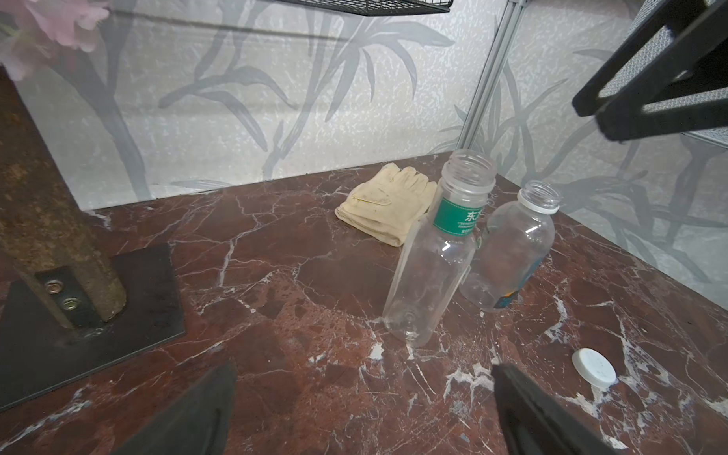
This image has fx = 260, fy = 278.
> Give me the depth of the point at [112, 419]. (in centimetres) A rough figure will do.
22
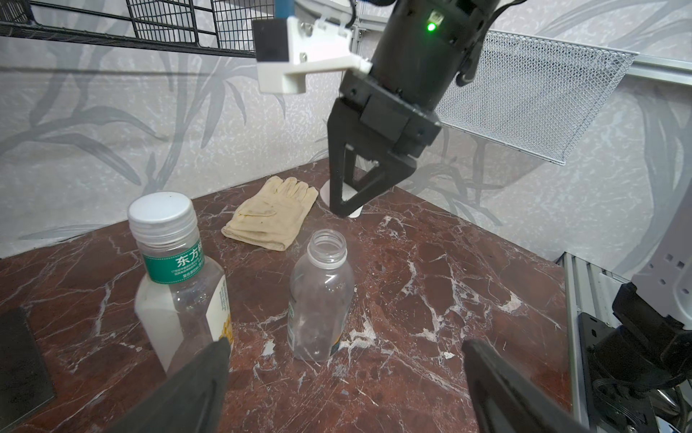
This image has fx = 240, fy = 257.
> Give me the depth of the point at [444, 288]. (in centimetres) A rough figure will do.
45
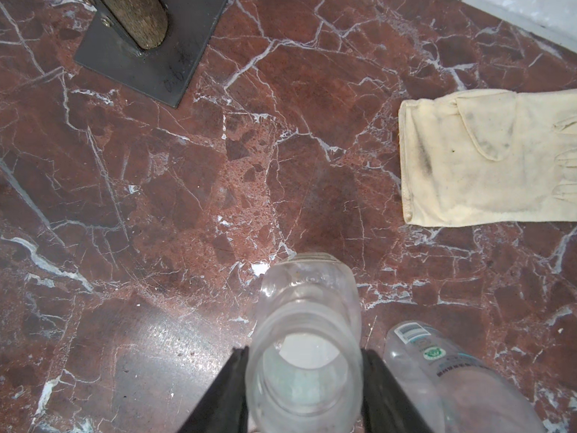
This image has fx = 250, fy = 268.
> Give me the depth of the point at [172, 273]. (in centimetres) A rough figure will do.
29
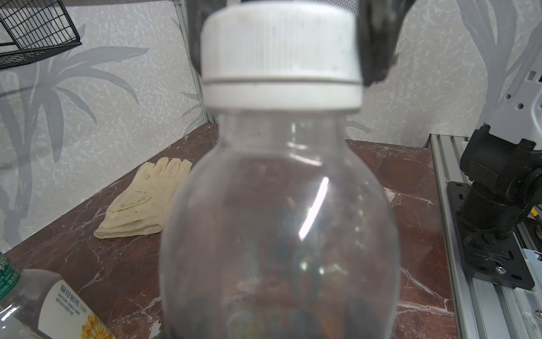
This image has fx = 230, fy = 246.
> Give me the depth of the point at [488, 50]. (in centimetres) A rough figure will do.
50
